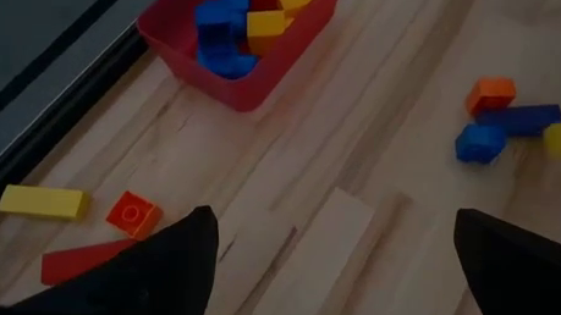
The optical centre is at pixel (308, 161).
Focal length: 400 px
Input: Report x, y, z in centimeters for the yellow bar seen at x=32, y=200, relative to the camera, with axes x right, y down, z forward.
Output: (-24.1, 3.5, 34.3)
